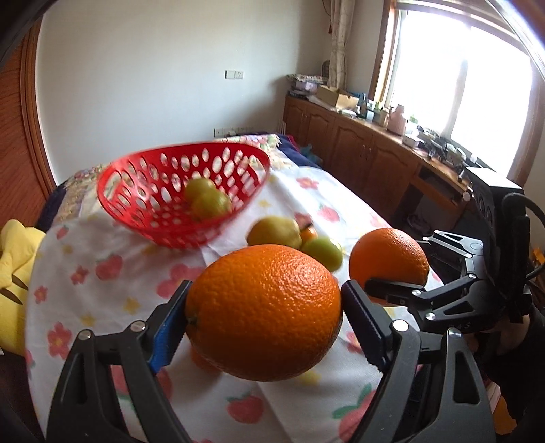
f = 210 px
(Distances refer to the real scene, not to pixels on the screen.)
The direct distance between the spot at pixel x=443, y=260 and the spot at pixel x=409, y=269 works out to 3 in.
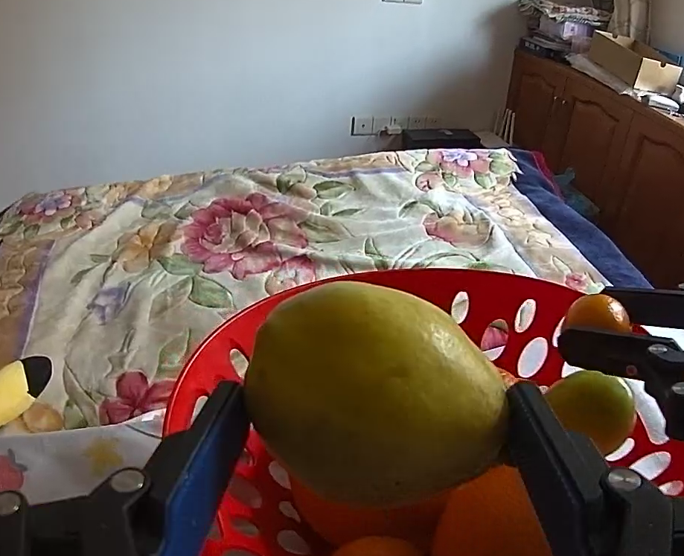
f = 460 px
The direct distance between the spot at pixel x=314, y=333 and the spot at pixel x=45, y=138 works out to 80 in.
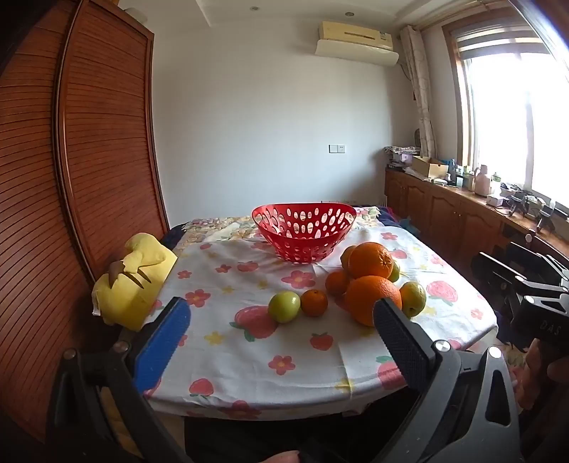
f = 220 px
The direct distance between the spot at pixel x=394, y=129 and the spot at pixel x=296, y=247 works out to 92 in.
